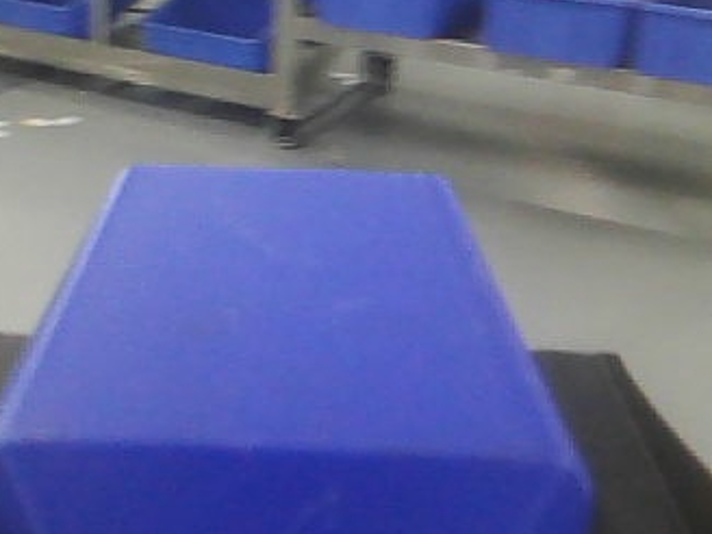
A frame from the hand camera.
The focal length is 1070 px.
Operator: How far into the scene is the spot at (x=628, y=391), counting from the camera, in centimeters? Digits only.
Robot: 11.2
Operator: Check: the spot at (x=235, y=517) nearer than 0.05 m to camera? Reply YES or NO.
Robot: NO
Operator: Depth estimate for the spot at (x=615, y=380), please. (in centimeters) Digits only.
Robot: 11.3
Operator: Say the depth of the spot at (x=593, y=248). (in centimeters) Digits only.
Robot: 257.0
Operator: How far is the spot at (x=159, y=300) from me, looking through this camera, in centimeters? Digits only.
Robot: 9.6
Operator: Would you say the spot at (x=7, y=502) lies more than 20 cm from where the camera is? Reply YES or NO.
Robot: NO
